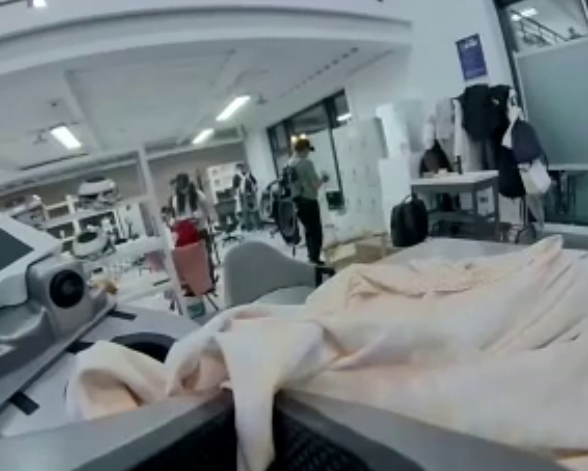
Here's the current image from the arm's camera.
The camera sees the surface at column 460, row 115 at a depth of 291.5 centimeters.
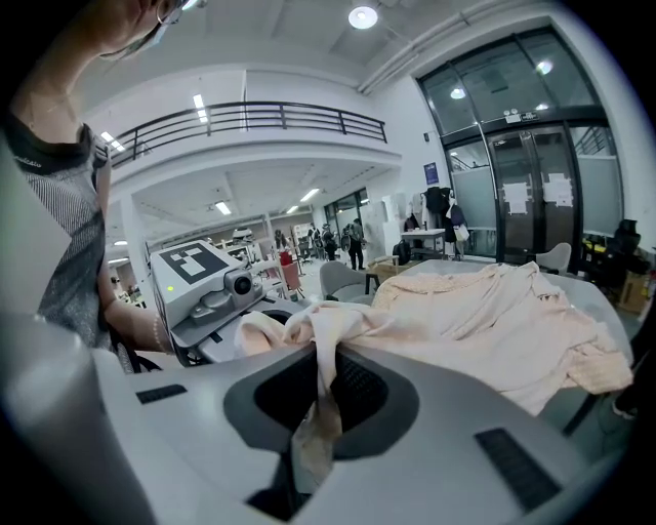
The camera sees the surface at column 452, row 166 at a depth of 241.8 centimeters.
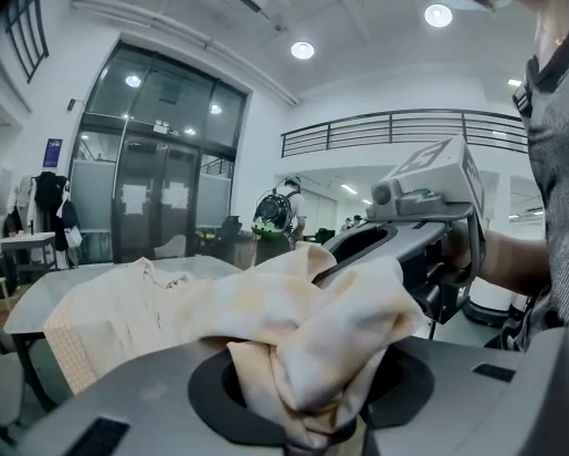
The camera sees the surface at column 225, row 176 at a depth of 420.6 centimeters.
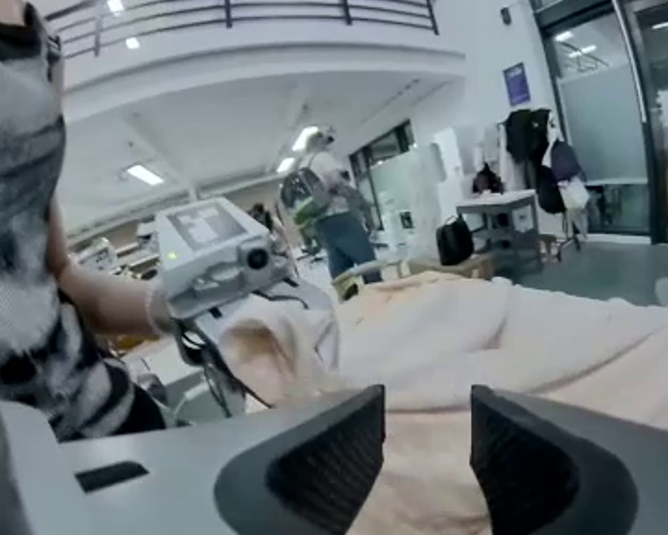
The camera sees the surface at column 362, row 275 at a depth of 147.5 centimeters.
